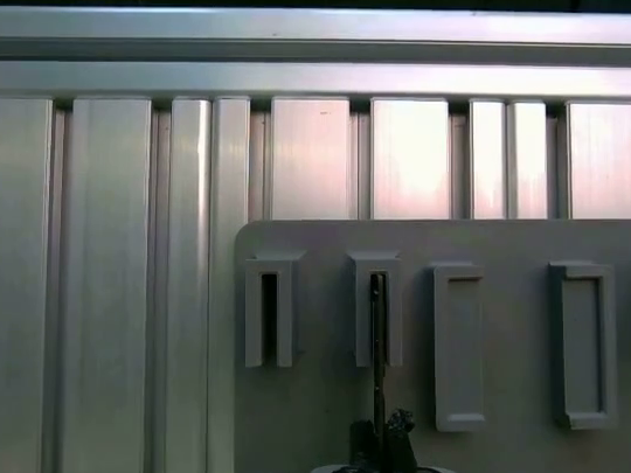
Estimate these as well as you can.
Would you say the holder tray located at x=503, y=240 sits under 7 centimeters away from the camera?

no

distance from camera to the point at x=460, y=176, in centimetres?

approx. 18.6 centimeters

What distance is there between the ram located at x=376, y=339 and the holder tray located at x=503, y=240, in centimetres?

approx. 6.5 centimeters

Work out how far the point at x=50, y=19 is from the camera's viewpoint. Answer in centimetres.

approx. 18.6 centimeters

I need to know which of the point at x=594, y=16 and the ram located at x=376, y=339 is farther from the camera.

the point at x=594, y=16

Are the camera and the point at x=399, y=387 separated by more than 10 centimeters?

yes

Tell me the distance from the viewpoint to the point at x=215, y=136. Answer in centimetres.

approx. 18.5 centimeters

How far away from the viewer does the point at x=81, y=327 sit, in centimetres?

approx. 18.3 centimeters

